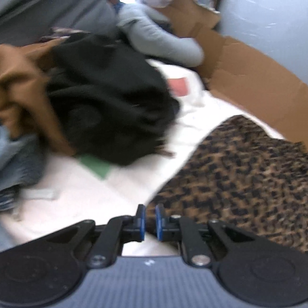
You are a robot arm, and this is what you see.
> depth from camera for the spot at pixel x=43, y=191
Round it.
That's 7 in.
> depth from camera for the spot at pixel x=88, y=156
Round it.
That's 9 in.
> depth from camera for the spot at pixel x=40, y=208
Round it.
That's 7 in.
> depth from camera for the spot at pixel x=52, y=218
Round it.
That's 7 in.
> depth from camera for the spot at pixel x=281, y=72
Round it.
That's 17 in.
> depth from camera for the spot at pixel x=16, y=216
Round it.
That's 6 in.
